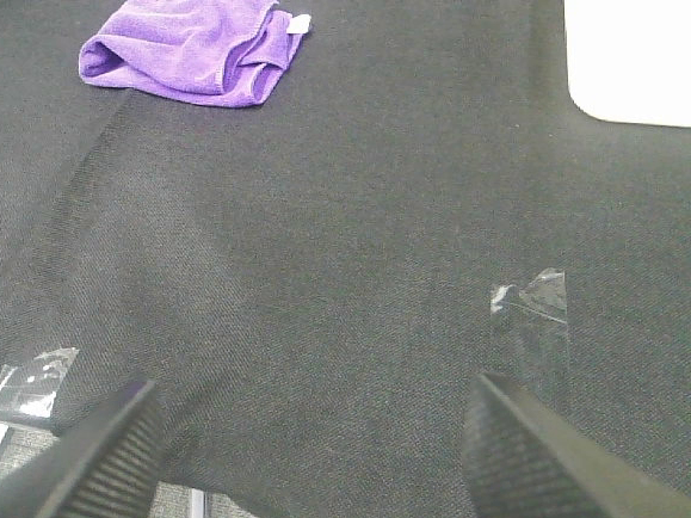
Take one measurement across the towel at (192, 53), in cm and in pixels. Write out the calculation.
Actual span ≈ 18.1 cm
Endpoints: (80, 53), (295, 53)
Span in the image = 295 - 80 = 215 px
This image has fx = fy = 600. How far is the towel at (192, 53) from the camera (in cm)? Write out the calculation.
Depth = focal length · actual span / span in the image = 600 · 18.1 / 215 = 50.5 cm
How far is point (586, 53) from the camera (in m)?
0.487
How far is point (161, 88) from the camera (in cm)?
49.6
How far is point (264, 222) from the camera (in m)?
0.414
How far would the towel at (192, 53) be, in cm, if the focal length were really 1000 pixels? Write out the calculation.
Depth = focal length · actual span / span in the image = 1000 · 18.1 / 215 = 84.2 cm
